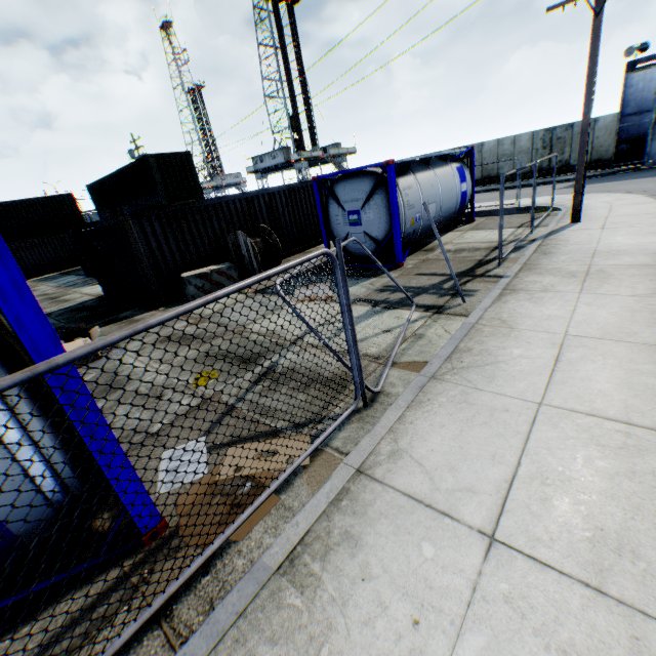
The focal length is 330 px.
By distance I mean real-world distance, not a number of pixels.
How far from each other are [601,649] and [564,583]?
0.35 metres

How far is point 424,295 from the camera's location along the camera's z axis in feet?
25.0

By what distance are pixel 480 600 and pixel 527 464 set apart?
136 centimetres

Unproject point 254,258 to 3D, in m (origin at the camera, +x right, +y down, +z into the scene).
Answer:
(-2.53, -2.39, 11.34)

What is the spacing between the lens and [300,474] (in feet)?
11.6

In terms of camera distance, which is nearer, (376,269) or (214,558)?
(214,558)

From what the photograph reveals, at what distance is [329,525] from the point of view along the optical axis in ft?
9.70

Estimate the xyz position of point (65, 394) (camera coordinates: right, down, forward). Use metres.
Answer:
(-1.98, 0.50, 2.47)

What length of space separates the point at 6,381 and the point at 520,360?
531 centimetres

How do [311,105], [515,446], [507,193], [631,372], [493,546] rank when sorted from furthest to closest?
[311,105] > [507,193] > [631,372] > [515,446] > [493,546]

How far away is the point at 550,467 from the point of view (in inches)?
121

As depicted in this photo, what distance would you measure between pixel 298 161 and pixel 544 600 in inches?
1979

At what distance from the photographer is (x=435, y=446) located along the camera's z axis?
3.55 meters

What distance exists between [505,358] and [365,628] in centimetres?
382

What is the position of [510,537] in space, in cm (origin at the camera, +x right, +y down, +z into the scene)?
(144, 166, 259)

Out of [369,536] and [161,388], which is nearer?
[369,536]

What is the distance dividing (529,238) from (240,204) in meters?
10.3

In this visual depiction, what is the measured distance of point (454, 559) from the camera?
2.52m

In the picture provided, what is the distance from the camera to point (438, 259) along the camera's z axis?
33.2 ft

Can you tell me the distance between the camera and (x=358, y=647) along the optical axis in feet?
7.07

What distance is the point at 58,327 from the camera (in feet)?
36.4

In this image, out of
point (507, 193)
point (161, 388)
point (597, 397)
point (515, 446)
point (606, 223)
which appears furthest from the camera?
point (507, 193)

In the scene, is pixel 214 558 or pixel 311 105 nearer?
pixel 214 558
